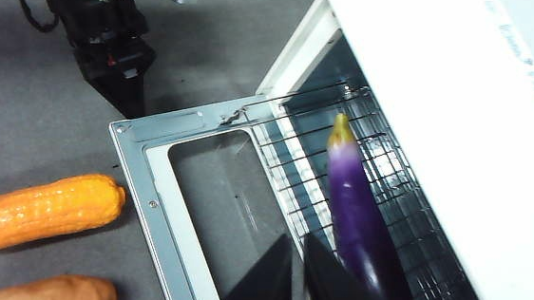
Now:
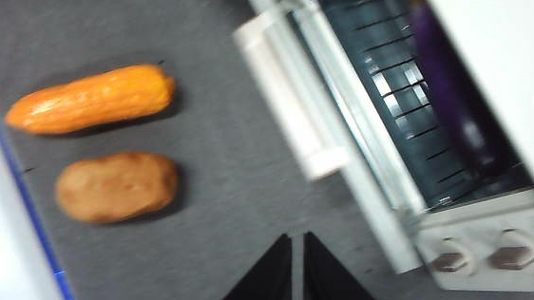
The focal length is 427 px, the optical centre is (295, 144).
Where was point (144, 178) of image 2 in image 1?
out of view
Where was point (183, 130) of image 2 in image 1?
[131, 243]
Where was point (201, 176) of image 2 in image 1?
[146, 296]
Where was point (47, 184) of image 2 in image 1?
out of view
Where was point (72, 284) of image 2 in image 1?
out of view
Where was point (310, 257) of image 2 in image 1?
on the gripper
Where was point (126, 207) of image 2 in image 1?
out of view
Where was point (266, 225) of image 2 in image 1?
out of view
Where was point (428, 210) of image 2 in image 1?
out of view
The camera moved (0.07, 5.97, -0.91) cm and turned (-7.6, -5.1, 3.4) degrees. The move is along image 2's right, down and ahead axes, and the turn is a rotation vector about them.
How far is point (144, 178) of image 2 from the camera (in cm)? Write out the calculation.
Same point in image 1: out of view, so can't triangulate
Depth: about 35.5 cm
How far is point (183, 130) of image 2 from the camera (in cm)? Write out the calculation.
Same point in image 1: (131, 243)
Lens distortion: small
Corrected for the turn = (131, 243) rotated by (7.6, 5.1, -3.4) degrees = (181, 191)
Parallax in y = 191 - 130 = 61 px
Pixels from centre = 191 - 144 = 47 px
Depth = (focal length * move down - pixels from centre * move ahead) / parallax = (427 * 5.97 - 47 * (-0.91)) / 61 = (2549.19 - (-42.77)) / 61 = 2591.96 / 61 = 42.5 cm
